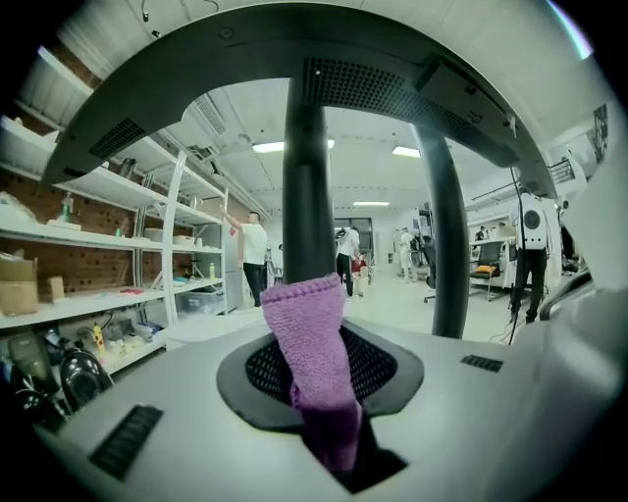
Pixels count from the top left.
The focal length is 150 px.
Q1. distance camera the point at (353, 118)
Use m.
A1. Looks like 1.80 m.

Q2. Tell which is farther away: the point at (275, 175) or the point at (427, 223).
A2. The point at (427, 223) lies farther out.

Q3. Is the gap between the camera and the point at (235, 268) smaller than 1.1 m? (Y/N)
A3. N.

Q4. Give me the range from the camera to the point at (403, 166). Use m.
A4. Its depth is about 3.03 m.

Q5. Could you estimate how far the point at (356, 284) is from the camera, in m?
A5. 3.27 m.

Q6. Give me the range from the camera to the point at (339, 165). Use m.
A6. 3.17 m or so.

